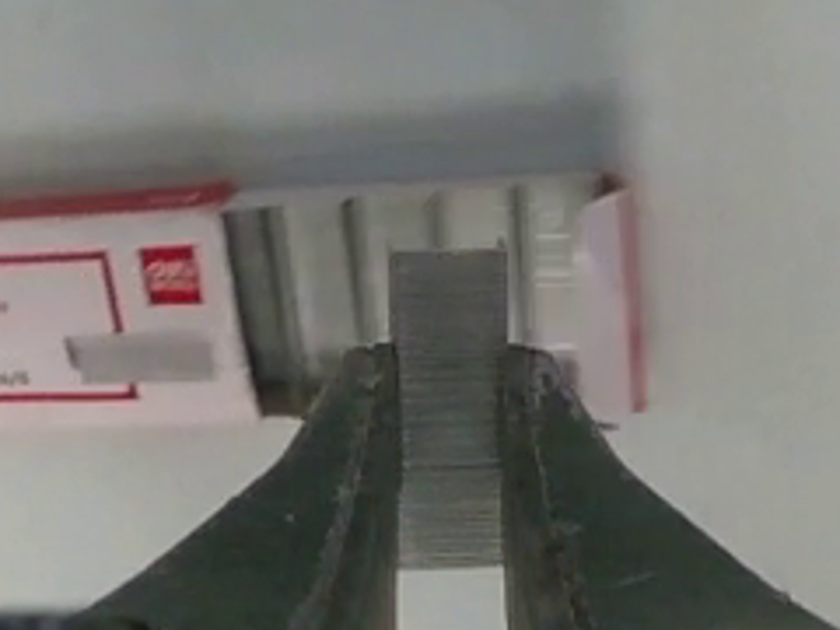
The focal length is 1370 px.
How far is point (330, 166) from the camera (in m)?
0.22
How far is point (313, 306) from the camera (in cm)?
21.7
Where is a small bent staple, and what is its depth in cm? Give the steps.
Location: (446, 295)
Edge pixels: (448, 253), (448, 565)
Size in the image = 565 − 253 = 312 px
Actual size ≈ 3.5 cm
Depth = focal length × actual size / size in the image = 1370 × 3.5 / 312 = 15.4 cm
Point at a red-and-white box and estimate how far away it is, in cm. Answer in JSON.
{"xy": [43, 313], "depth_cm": 22.4}
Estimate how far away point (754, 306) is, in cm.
21.2
